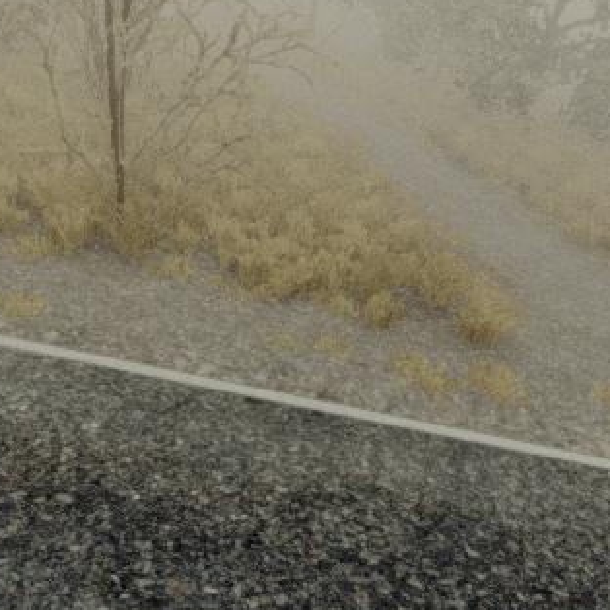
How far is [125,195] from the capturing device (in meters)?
7.86

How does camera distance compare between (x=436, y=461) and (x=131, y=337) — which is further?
(x=131, y=337)

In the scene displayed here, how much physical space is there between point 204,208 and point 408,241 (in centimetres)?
306

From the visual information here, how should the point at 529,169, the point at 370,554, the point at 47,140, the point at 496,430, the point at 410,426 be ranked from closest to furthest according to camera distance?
1. the point at 370,554
2. the point at 410,426
3. the point at 496,430
4. the point at 47,140
5. the point at 529,169

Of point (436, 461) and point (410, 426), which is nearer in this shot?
point (436, 461)

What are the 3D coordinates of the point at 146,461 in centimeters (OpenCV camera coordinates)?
(-113, 112, 426)

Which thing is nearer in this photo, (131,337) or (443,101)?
(131,337)

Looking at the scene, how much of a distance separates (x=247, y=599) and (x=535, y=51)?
20.7 metres

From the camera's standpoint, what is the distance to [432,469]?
4932 millimetres

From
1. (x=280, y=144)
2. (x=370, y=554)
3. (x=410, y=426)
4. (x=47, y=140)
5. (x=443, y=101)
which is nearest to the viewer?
(x=370, y=554)

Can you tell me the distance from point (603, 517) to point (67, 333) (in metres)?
4.90

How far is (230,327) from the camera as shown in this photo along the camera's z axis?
6.57 meters

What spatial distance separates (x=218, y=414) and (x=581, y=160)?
16.0 metres

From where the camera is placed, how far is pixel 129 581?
3.34 metres

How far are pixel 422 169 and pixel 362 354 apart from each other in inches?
366

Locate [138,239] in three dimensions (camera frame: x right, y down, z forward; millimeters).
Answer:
(-1939, -717, 7280)

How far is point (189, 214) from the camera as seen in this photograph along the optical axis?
29.6 feet

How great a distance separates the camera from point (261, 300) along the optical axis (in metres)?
7.26

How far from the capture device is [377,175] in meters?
12.5

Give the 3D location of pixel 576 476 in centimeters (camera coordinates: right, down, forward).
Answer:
(232, 150, 529)

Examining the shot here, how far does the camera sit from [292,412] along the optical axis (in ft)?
17.1

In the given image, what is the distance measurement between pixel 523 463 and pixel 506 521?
89cm
